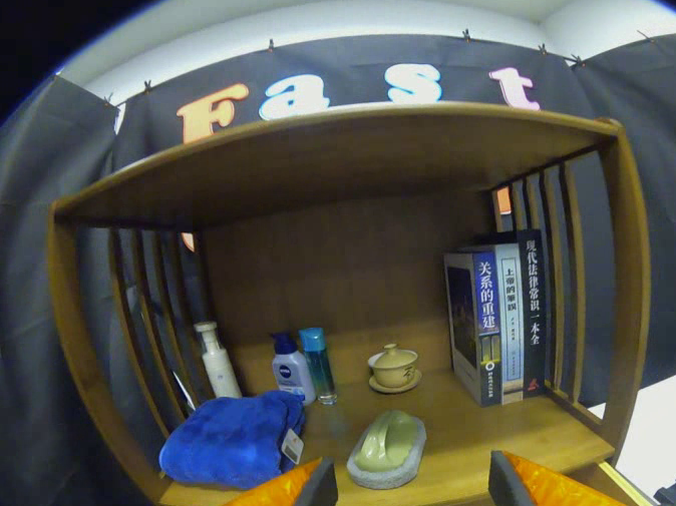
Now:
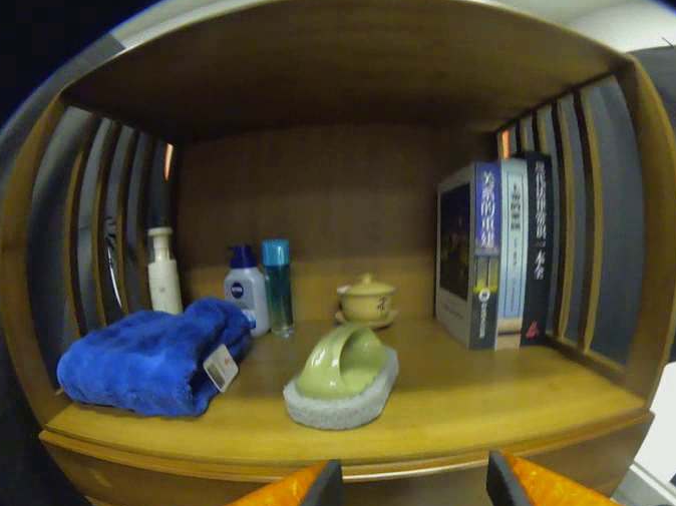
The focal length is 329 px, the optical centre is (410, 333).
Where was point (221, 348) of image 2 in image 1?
[289, 432]
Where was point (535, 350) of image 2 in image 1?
[535, 401]
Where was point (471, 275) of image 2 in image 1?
[478, 350]
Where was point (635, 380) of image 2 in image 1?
[610, 428]
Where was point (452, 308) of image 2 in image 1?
[466, 369]
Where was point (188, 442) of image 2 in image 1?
out of view
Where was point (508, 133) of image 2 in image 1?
[502, 192]
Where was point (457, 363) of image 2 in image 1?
[471, 423]
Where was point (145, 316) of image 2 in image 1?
[215, 405]
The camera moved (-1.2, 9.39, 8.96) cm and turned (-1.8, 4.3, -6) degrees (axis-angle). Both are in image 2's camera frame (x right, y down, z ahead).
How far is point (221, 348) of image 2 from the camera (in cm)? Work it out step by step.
In image 1: (289, 432)
Lens distortion: too large to triangulate
Depth ≈ 28.0 cm
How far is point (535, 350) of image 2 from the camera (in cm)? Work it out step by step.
In image 1: (535, 401)
Lens distortion: too large to triangulate
Depth ≈ 37.3 cm
